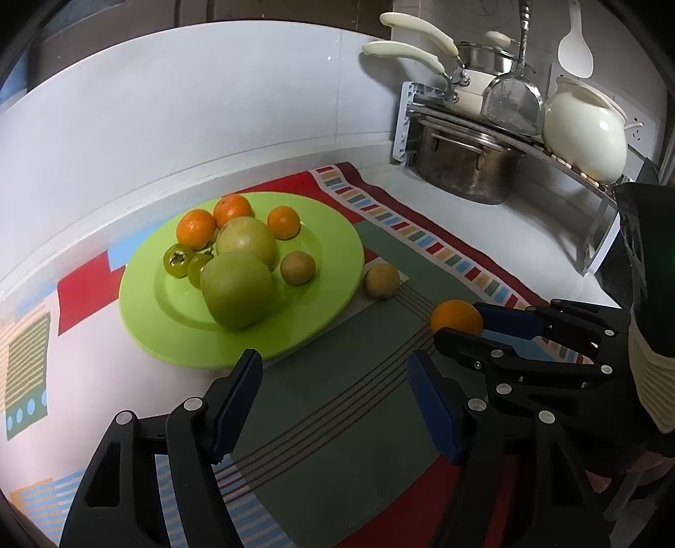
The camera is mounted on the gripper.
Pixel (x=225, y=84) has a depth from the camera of 21 cm.
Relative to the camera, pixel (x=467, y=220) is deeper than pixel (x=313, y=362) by 15 cm.
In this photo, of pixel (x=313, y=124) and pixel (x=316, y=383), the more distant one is pixel (x=313, y=124).
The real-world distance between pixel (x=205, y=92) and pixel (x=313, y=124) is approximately 17 cm.
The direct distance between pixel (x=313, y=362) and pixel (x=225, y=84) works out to 31 cm.
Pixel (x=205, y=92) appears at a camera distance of 21 cm.
